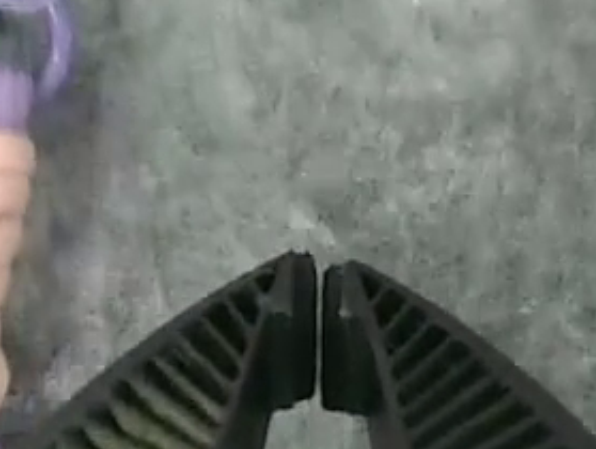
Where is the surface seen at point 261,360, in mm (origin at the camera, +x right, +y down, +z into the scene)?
(-4, 15, 113)

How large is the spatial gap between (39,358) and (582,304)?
0.08 m

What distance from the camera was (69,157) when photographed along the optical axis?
151 mm

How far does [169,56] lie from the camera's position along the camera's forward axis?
150mm

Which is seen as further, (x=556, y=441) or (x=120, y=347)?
(x=120, y=347)

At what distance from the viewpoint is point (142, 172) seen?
148 millimetres

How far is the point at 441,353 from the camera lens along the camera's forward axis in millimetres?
109

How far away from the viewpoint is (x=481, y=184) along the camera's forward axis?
0.14 metres

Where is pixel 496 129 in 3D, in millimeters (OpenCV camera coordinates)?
(30, -14, 144)

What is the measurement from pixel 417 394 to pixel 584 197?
52 mm

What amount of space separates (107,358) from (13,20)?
0.06m

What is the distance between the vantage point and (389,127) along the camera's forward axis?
0.488 feet

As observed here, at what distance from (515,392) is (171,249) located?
0.06 m

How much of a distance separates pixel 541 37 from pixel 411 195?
33 millimetres

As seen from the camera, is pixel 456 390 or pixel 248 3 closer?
pixel 456 390

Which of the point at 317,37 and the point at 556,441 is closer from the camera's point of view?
the point at 556,441

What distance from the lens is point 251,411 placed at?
0.11m

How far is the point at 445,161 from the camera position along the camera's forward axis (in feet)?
0.47

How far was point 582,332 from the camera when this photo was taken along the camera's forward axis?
0.471ft

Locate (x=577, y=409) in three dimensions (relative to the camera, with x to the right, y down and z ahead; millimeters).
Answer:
(42, 28, 144)
